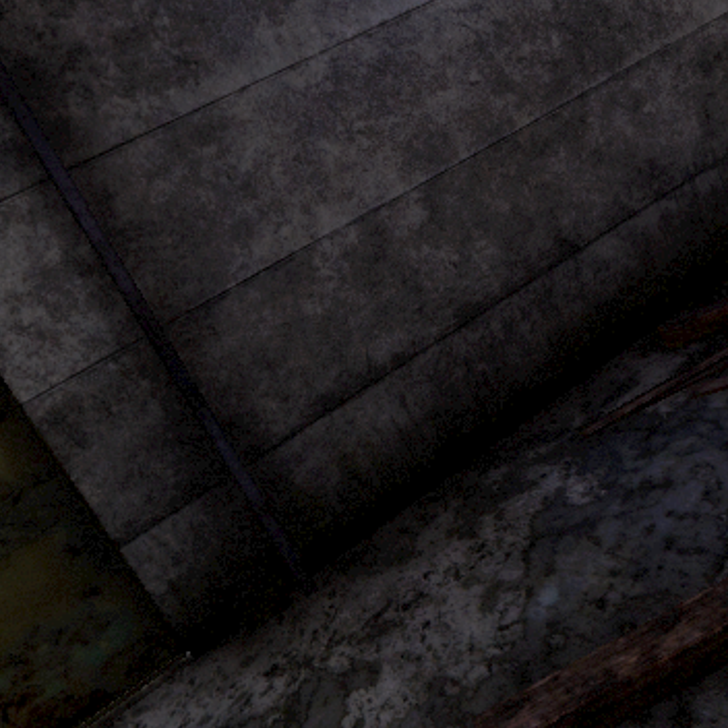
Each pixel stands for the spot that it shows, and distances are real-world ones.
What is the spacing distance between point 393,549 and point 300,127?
11.8ft

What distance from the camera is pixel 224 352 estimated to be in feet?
17.5

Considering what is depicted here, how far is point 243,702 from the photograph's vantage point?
15.6ft

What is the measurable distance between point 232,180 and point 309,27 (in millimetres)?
1430

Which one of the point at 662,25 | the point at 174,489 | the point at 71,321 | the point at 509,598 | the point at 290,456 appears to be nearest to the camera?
the point at 509,598

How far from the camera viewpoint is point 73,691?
5.37 m

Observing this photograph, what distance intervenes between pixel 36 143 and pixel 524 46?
171 inches

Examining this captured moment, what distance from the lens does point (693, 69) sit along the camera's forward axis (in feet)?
22.6

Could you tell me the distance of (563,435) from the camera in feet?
19.6

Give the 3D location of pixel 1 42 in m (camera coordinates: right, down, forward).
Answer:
(-2.56, -2.27, 4.54)

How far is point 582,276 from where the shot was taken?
6603 mm

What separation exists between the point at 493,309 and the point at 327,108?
7.72ft

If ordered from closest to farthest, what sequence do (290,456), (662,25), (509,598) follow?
(509,598)
(290,456)
(662,25)

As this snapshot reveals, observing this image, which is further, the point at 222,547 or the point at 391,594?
the point at 222,547

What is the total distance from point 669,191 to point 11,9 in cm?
618

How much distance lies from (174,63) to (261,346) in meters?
2.29

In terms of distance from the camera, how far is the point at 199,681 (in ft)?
17.1

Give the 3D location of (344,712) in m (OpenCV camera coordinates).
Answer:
(-0.13, 2.18, 4.22)

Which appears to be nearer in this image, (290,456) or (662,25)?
(290,456)

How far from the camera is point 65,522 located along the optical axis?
5.22 m

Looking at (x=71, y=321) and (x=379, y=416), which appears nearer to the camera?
(x=71, y=321)

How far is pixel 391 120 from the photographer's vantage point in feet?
18.7

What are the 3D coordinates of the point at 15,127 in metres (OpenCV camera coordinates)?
(-2.49, -1.69, 4.63)
